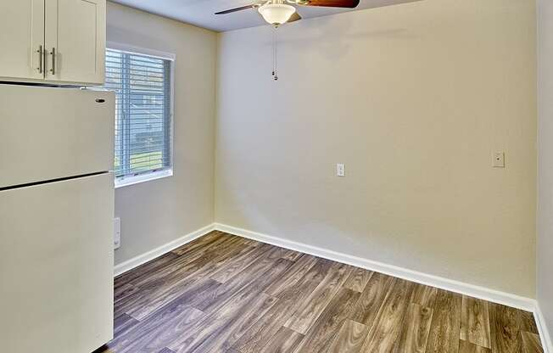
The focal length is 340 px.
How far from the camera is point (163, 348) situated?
6.82 ft

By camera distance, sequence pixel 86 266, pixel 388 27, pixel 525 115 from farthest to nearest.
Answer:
pixel 388 27, pixel 525 115, pixel 86 266

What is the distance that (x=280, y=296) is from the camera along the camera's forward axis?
2697 mm

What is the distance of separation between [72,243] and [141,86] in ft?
5.84

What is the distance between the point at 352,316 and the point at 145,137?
2.40 meters

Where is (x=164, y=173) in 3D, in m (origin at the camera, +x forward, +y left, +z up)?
(3.46, 1.15, 0.03)

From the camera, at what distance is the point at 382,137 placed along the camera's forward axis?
2.96 meters

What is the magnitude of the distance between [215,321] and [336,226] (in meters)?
1.49

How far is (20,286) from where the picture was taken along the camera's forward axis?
5.23 ft

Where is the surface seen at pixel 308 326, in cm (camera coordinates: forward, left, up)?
(233, -22, -103)

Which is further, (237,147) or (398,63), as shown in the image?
(237,147)

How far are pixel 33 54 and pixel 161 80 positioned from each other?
174 centimetres

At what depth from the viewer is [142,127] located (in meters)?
3.18

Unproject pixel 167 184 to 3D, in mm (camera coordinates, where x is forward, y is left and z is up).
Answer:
(3463, 1121, -83)

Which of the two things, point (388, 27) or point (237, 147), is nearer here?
point (388, 27)

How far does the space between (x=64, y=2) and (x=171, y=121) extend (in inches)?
69.1

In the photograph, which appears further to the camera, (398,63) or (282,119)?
(282,119)

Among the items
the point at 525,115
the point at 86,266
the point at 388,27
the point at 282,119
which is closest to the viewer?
the point at 86,266

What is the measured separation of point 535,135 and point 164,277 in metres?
3.11

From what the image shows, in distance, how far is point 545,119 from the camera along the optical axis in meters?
2.11

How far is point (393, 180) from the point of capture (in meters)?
2.96

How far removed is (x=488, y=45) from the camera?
2490 mm

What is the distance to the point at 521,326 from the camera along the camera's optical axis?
2.34 metres
